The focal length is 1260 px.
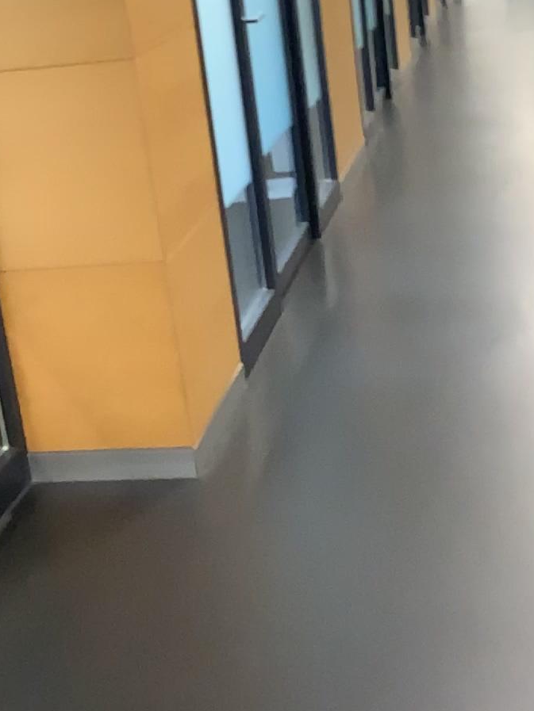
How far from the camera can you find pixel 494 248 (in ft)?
15.6

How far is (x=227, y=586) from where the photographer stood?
9.03 ft

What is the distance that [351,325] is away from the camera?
4.19 metres

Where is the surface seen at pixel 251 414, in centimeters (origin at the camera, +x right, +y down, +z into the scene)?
(-4, 17, 359)

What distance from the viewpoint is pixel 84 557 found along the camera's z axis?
2.95 m

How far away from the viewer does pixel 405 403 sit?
3565 millimetres

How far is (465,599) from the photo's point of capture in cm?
260

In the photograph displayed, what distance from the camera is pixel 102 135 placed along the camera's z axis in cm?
295

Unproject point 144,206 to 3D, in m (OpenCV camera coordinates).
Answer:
(-0.30, -0.36, 3.05)

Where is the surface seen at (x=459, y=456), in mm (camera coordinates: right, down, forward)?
(483, 252, 3205)

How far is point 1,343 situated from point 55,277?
0.26m

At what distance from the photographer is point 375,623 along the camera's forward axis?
101 inches

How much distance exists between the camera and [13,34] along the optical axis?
114 inches
